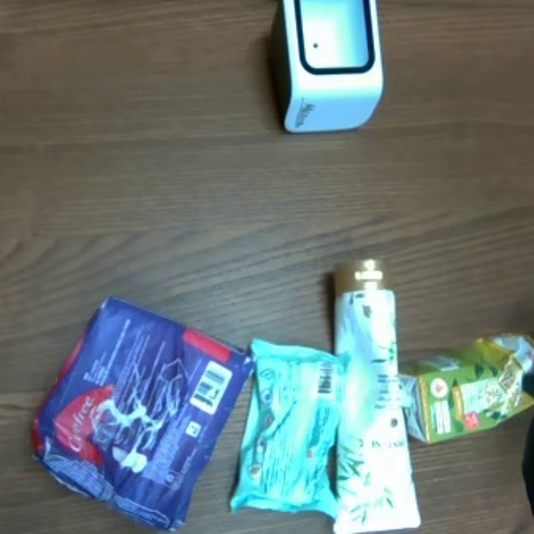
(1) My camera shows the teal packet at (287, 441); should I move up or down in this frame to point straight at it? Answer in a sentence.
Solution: As shown by the wrist cam, the gripper reaches the teal packet at (287, 441) in aim by moving down.
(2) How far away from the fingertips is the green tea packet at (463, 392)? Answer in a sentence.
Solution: The green tea packet at (463, 392) lies roughly 362 millimeters from the fingertips.
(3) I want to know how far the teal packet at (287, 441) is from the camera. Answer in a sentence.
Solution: Seen from the camera, the teal packet at (287, 441) lies at a depth of 391 millimeters.
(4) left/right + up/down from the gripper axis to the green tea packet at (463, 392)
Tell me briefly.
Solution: You'd move 171 millimeters right and 206 millimeters down.
